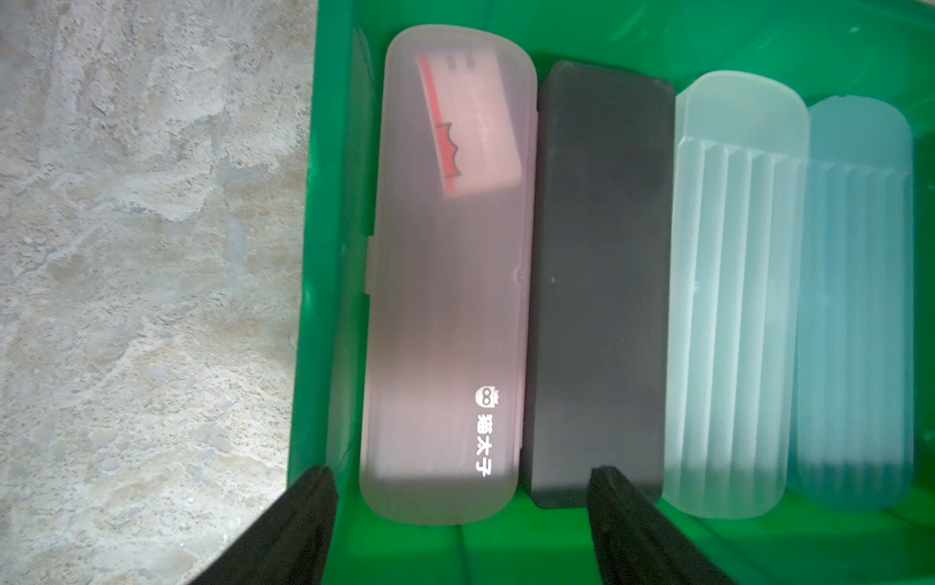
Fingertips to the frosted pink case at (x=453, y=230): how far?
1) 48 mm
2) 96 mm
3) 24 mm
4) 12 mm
2) 96 mm
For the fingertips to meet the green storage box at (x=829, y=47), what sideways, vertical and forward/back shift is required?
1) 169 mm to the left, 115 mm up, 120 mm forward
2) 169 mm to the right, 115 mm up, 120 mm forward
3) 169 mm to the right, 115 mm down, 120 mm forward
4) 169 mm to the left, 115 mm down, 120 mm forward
2) 169 mm to the right, 115 mm up, 120 mm forward
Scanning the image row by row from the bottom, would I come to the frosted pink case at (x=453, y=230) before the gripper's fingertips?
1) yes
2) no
2) no
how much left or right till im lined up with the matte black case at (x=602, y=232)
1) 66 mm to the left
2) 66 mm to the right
2) 66 mm to the right
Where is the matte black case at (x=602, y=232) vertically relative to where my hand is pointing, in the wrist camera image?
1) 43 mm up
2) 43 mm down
1) 43 mm up
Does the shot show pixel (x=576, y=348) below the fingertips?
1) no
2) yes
1) no
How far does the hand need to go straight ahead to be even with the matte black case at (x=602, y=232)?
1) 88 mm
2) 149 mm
1) 88 mm
